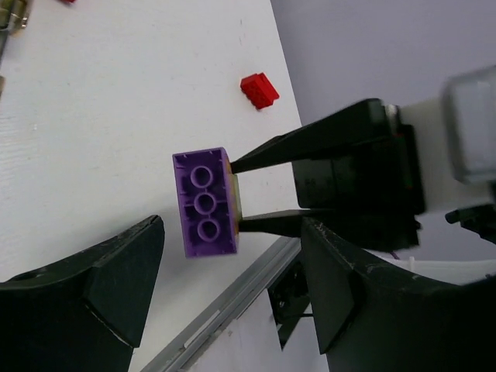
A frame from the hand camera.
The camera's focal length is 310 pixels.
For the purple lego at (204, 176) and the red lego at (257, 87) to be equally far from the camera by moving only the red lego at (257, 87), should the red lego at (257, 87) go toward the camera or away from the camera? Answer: toward the camera
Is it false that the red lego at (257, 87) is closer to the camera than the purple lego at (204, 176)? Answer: yes
